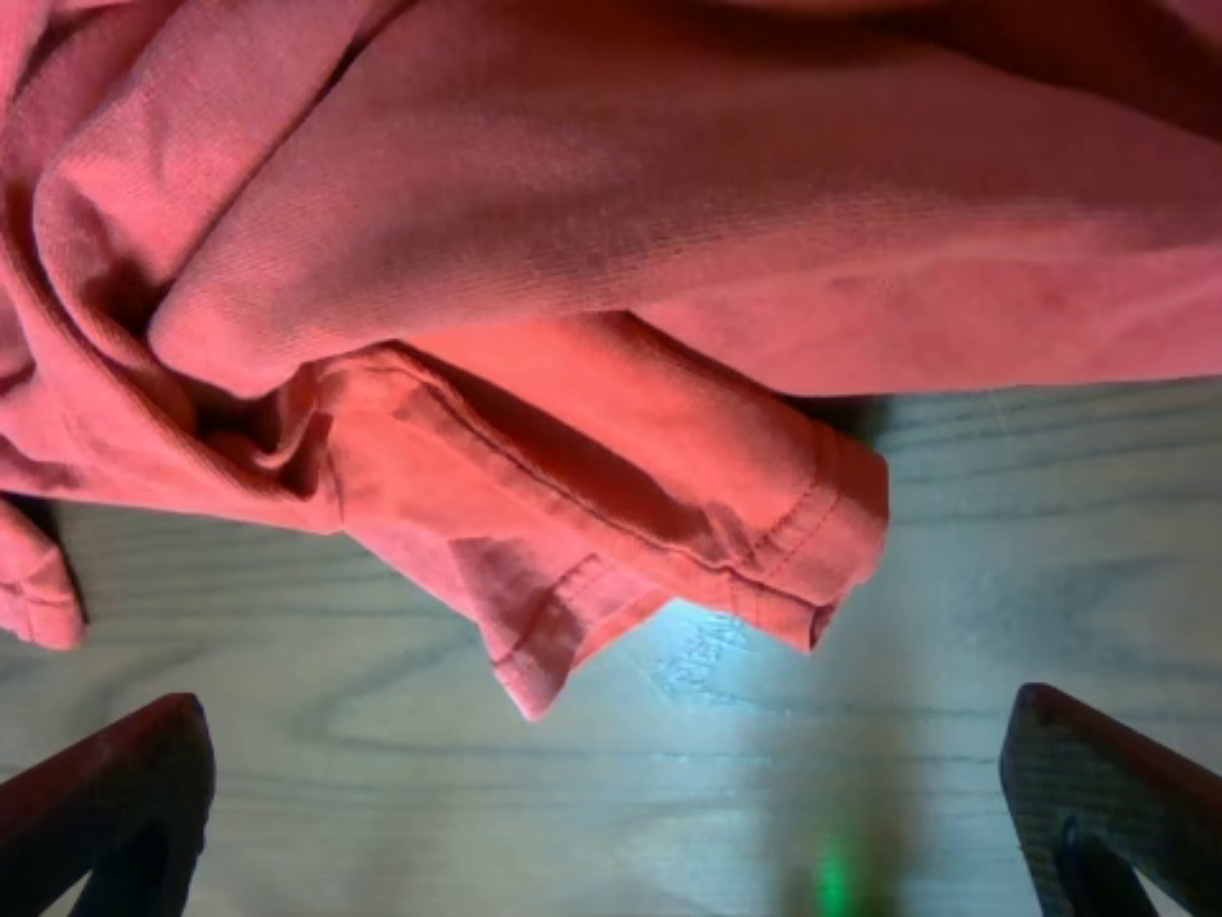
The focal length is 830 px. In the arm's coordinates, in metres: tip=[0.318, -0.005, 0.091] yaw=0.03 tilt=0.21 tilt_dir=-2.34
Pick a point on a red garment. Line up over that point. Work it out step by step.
Red garment: at (390, 271)
Where the gripper would land: (663, 416)
Gap right in the image: about -0.044 m
Gap up in the image: about 0.033 m
Image right, in the arm's axes = (cos(yaw), sin(yaw)) = (cos(0.03), sin(0.03)) = (1.000, 0.030)
Image up, in the arm's axes = (-sin(yaw), cos(yaw)) = (-0.030, 1.000)
Move = gap right * image right + gap up * image up = -0.044 * (1.000, 0.030) + 0.033 * (-0.030, 1.000) = (-0.045, 0.032) m
Target = tip + move = (0.318, -0.005) + (-0.045, 0.032) = (0.273, 0.027) m
Length of the move = sqrt((-0.045)^2 + 0.032^2) = 0.055 m
Already lined up (within 0.02 m)? 0.055 >= 0.02, so no
